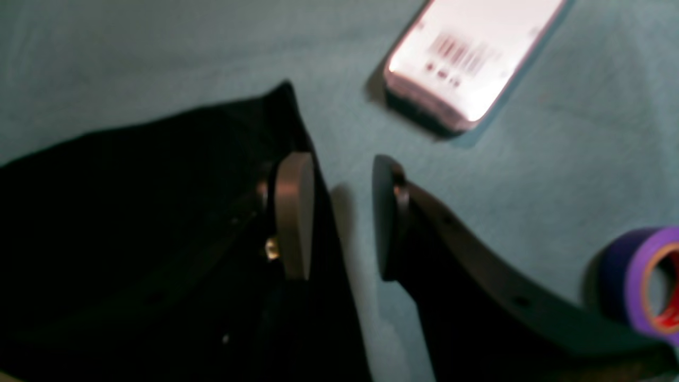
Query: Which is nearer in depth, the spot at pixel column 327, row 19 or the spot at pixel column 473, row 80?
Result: The nearer to the camera, of the spot at pixel column 327, row 19 and the spot at pixel column 473, row 80, is the spot at pixel column 473, row 80.
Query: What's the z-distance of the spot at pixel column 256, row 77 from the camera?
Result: The estimated depth of the spot at pixel column 256, row 77 from the camera is 14.7 cm.
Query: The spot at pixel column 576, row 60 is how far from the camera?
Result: In this image, the depth of the spot at pixel column 576, row 60 is roughly 14.0 cm.
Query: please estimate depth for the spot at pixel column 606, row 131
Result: The spot at pixel column 606, row 131 lies at roughly 13.5 cm from the camera.
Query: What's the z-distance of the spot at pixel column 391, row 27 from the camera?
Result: The distance between the lens and the spot at pixel column 391, row 27 is 14.6 cm.
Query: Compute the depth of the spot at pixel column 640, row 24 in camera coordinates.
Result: From the viewpoint of this photo, the spot at pixel column 640, row 24 is 14.1 cm away.
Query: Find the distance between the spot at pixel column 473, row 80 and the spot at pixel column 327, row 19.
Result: Measured point to point, the spot at pixel column 473, row 80 and the spot at pixel column 327, row 19 are 8.0 cm apart.
